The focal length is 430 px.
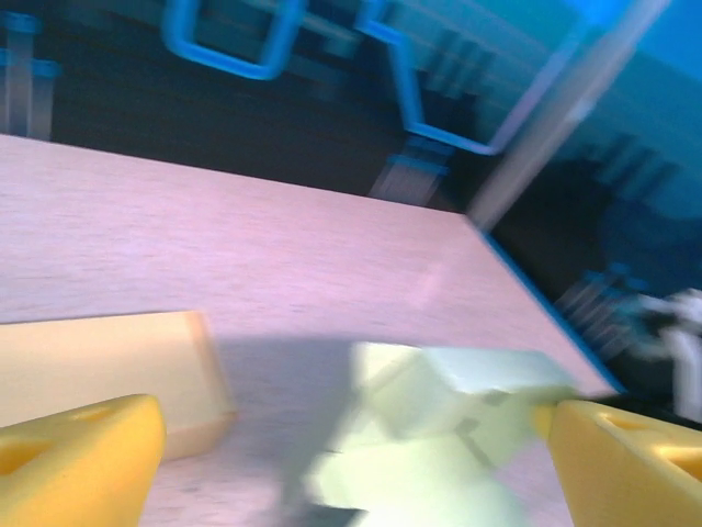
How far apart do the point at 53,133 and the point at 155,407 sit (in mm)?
531

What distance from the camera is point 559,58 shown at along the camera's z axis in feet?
2.391

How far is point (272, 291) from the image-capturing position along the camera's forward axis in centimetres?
48.1

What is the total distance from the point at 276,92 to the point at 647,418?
57.4 centimetres

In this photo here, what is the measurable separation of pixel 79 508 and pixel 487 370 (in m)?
0.227

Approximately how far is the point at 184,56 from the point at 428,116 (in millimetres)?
384

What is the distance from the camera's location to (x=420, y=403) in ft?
0.758

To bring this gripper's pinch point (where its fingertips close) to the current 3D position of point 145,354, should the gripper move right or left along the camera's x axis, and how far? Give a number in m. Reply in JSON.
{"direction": "left", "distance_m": 0.151}

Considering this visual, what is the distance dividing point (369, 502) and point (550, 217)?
2.326ft

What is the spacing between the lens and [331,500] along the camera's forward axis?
0.256 meters

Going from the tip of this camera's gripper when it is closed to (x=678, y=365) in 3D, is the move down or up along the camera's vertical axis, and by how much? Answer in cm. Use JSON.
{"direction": "down", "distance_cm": 2.9}

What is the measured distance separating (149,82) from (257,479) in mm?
444

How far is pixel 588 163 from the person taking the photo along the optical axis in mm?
768

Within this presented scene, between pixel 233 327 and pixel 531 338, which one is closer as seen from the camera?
pixel 233 327

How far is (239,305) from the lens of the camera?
44.3 cm

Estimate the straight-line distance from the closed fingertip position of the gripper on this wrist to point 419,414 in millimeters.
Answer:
150

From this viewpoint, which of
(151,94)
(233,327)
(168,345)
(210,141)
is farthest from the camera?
(210,141)

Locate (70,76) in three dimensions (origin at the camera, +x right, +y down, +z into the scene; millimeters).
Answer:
(-304, -202, 458)

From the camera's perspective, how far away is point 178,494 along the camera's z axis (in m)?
0.290

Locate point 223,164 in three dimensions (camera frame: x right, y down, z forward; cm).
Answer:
(-18.2, -14.0, 60.6)

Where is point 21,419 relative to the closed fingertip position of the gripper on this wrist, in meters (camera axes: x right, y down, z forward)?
(-0.190, 0.056, 0.150)

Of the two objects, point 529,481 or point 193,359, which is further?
point 529,481

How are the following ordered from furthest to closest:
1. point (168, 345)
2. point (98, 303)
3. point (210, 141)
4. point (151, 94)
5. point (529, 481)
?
point (210, 141) → point (151, 94) → point (529, 481) → point (98, 303) → point (168, 345)

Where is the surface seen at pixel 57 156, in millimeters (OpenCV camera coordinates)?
(-334, -121, 480)

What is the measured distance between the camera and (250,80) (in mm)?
542

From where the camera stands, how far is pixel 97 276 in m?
0.388

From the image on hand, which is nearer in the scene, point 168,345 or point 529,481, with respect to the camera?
point 168,345
